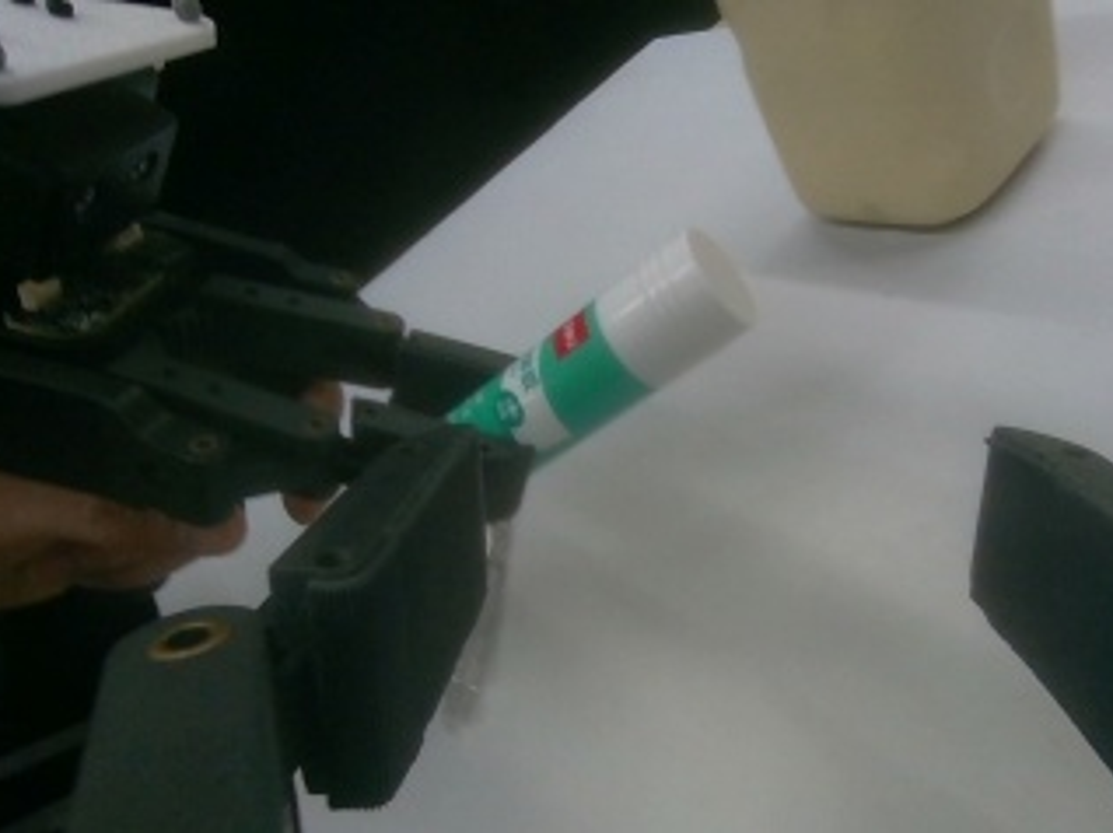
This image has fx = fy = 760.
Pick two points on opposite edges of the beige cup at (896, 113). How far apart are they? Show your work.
True size ≈ 10.1 cm
Edges: (764, 113), (1051, 113)
Size in the image = 1051 - 764 = 287 px
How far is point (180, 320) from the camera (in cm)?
18.5
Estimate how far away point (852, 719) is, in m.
0.170
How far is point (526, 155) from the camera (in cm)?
54.7
